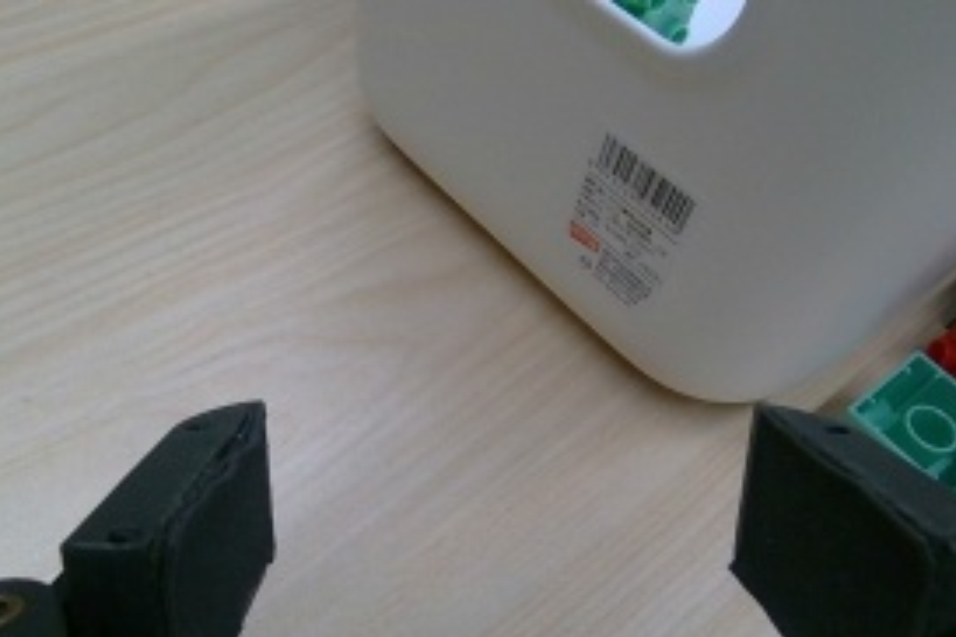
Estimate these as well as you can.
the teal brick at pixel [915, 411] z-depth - 181 millimetres.
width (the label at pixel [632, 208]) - 26 millimetres.
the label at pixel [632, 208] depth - 161 millimetres.
